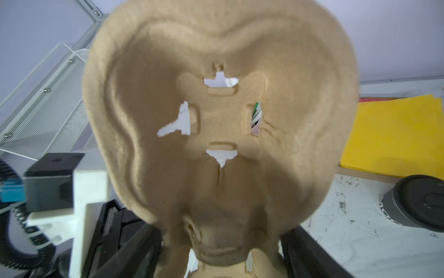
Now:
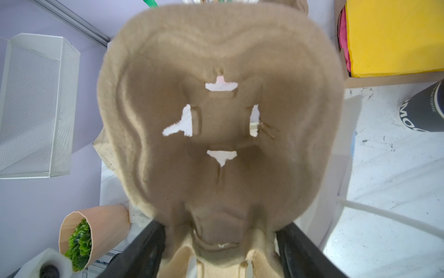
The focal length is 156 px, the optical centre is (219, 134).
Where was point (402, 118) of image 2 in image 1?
[381, 208]
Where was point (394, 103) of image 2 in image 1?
[376, 195]
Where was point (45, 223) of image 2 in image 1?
hidden
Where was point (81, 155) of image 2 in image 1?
hidden
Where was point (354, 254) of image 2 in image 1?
out of view
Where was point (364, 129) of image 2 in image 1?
[352, 211]
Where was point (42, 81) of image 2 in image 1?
hidden
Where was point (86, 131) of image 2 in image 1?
hidden
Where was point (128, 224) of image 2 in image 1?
hidden
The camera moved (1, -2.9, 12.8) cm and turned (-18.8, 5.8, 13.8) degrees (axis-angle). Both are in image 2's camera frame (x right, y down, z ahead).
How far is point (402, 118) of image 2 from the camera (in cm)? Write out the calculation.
Same point in image 1: (381, 208)
Lens distortion: small
With the camera's turn undone = (381, 208) rotated by (18.8, -5.8, -13.8) degrees = (349, 116)
Parallax in x = 349 - 402 = -53 px
Pixels from centre = 349 - 219 = 130 px
Depth = (focal length * move right - pixels from centre * move ahead) / parallax = (156 * 1 - 130 * 12.8) / (-53) = (156 - 1664) / (-53) = -1508 / (-53) = 28.5 cm
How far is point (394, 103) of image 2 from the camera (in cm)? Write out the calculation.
Same point in image 1: (376, 195)
Lens distortion: small
With the camera's turn undone = (376, 195) rotated by (18.8, -5.8, -13.8) degrees = (346, 107)
Parallax in x = 346 - 394 = -48 px
Pixels from centre = 346 - 219 = 127 px
Depth = (focal length * move right - pixels from centre * move ahead) / parallax = (156 * 1 - 127 * 12.8) / (-48) = (156 - 1625.6) / (-48) = -1469.6 / (-48) = 30.6 cm
